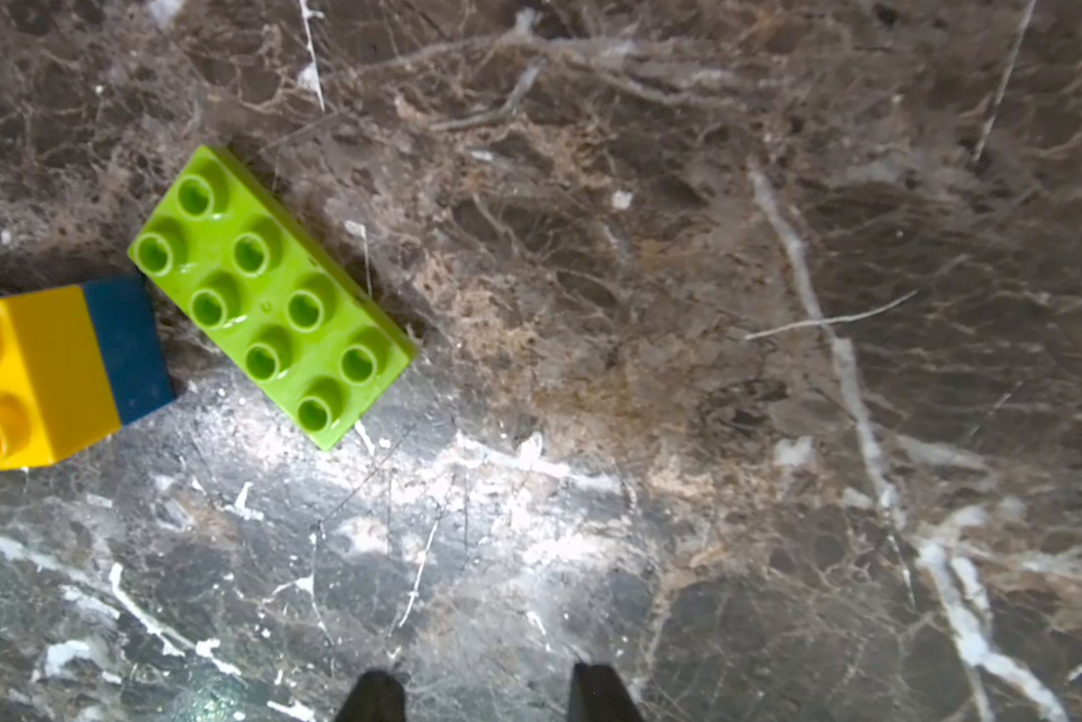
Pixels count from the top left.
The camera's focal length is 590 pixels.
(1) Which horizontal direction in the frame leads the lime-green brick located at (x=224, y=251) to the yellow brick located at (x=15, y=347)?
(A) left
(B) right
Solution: A
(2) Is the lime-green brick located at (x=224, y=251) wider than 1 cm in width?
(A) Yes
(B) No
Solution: A
